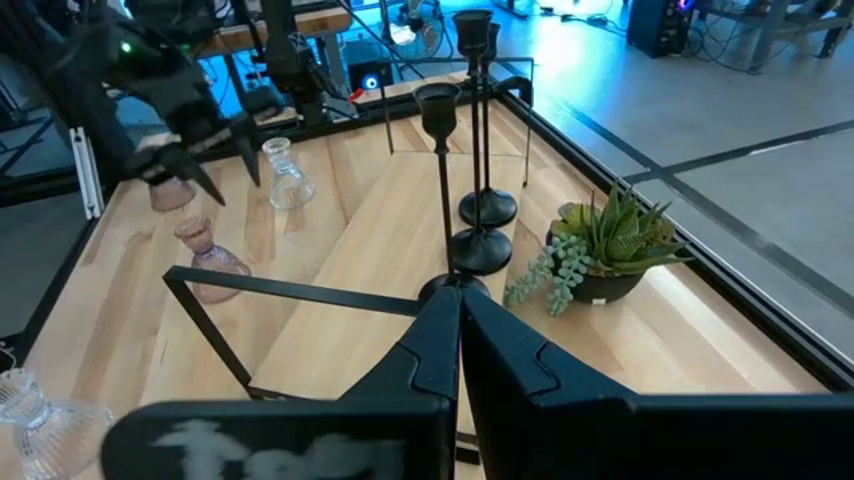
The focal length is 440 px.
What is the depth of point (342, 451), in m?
0.034
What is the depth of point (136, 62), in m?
0.445
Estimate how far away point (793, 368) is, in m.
0.376
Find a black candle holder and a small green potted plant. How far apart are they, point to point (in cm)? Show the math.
Black candle holder: pixel (437, 95), depth ~ 37.2 cm
Small green potted plant: pixel (609, 242), depth ~ 39.2 cm
Difference in the image plane ~ 20.1 cm
Depth difference = 39.2 - 37.2 = 2.0 cm
Total distance = sqrt(difference in the image plane**2 + depth difference**2) = sqrt(20.1**2 + 2.0**2) = 20.2 cm
